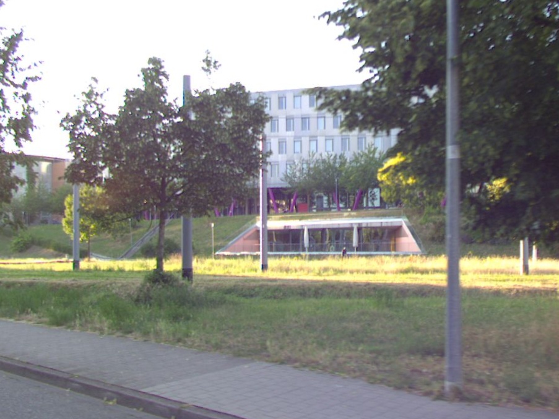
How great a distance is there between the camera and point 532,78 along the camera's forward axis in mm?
6123

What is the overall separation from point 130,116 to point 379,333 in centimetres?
833

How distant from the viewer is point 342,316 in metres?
12.4

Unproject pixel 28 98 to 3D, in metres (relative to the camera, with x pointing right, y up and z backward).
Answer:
(-7.81, 3.35, -19.59)

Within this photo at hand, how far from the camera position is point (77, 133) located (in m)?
15.3

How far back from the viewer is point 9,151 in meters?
20.7

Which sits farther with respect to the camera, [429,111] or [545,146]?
[429,111]

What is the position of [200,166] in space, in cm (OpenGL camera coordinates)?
(-182, 94, -1431)

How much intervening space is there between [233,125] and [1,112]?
7.97 m

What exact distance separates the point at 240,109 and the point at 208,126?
4.72 feet

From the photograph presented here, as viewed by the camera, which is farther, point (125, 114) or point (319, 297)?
point (319, 297)

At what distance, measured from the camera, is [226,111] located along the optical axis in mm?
15888

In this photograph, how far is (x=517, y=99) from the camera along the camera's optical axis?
5863 mm

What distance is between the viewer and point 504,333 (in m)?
9.56

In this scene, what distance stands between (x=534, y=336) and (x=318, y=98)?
4682 mm

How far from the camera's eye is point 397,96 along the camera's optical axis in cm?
685

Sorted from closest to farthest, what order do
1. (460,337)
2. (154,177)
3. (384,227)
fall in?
(460,337), (154,177), (384,227)

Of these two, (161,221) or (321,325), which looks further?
(161,221)

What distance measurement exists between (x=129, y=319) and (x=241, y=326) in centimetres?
188

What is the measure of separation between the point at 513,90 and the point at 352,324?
6.35m

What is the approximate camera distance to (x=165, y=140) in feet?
46.2

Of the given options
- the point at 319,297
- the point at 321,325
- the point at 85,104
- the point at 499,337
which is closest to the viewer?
the point at 499,337

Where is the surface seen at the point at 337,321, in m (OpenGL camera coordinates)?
(1.11, -2.10, -11.80)
